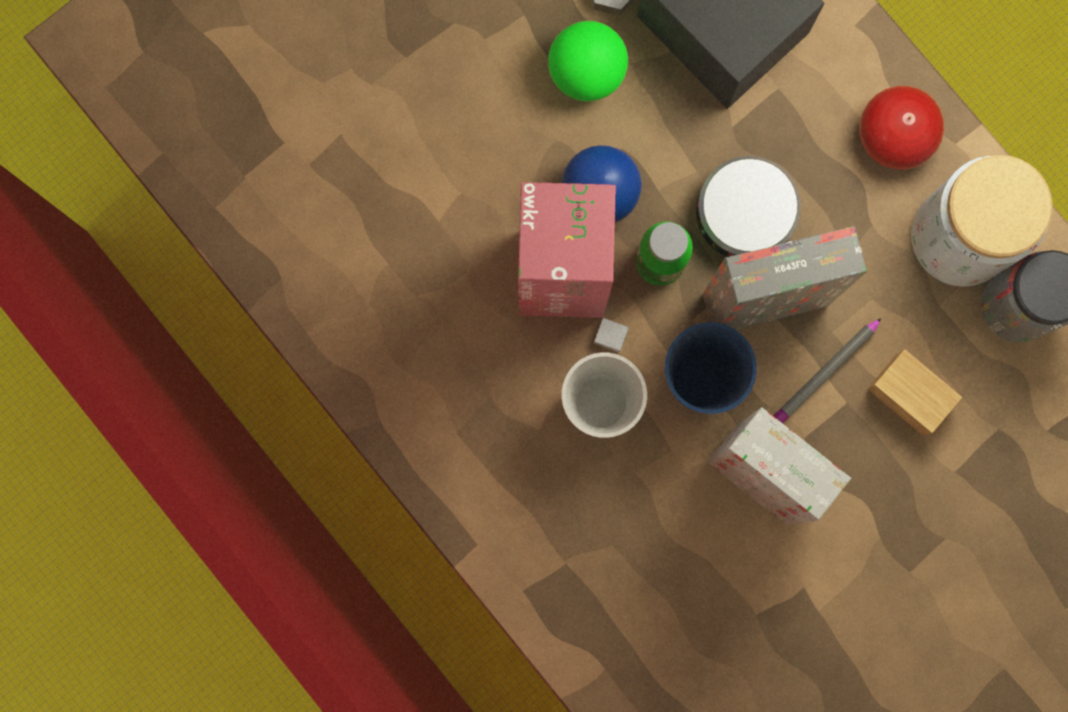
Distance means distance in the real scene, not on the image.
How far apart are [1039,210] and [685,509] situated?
37.6 centimetres

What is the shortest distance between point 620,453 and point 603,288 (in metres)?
0.208

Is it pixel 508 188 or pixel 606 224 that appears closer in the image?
pixel 606 224

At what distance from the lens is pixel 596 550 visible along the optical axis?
161.5cm

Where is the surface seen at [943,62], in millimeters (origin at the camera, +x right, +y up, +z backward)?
(486, 350, -2309)

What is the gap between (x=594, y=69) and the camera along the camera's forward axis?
1596 millimetres

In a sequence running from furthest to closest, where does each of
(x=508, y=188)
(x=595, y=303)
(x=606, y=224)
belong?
(x=508, y=188), (x=595, y=303), (x=606, y=224)

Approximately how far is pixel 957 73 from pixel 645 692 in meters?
1.021

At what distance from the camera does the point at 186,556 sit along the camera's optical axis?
2.243 metres

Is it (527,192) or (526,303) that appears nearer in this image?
(527,192)

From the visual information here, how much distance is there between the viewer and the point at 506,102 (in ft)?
5.436

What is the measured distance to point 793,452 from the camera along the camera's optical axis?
144.7 cm

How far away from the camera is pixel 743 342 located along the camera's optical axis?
1.533 m

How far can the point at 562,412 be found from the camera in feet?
5.340

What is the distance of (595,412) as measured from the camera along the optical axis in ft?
5.327

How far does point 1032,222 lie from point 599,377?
0.373 meters

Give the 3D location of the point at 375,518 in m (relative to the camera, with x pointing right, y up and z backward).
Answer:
(-0.183, -0.188, -2.248)

